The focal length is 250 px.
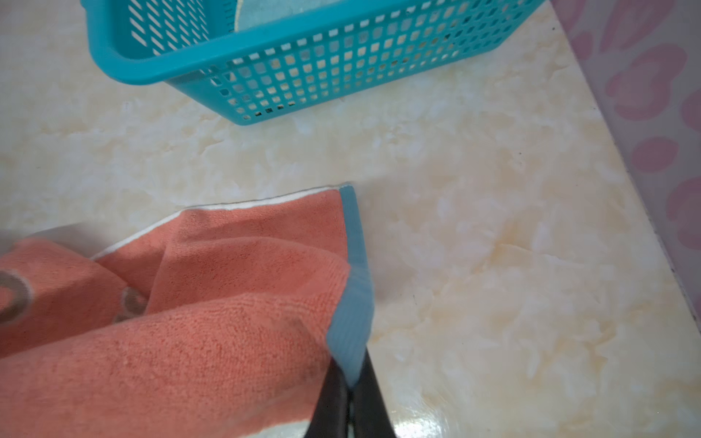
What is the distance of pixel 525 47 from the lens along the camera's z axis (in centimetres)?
25.1

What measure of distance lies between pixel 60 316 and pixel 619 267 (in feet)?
1.45

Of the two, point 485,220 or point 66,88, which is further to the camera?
point 66,88

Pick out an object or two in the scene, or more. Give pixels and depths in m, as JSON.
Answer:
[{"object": "teal basket", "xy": [182, 62], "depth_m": 0.133}]

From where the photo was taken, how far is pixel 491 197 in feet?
0.72

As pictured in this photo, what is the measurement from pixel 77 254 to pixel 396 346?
276 mm

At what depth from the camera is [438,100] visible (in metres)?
0.24

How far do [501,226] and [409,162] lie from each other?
0.10 meters

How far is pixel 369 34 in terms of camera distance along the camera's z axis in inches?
6.59

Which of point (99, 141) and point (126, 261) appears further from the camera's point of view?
point (99, 141)

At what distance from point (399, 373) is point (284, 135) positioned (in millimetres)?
220

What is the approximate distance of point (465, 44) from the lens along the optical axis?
0.22m

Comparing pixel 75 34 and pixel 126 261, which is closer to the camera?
pixel 126 261

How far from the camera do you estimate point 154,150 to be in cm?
24.1

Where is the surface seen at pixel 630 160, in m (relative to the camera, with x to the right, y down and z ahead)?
(0.303, -0.059, 0.263)

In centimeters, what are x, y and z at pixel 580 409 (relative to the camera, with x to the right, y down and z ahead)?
(17.2, 13.2, 18.1)

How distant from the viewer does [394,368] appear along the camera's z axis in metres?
0.19

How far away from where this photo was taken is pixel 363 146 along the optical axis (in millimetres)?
234
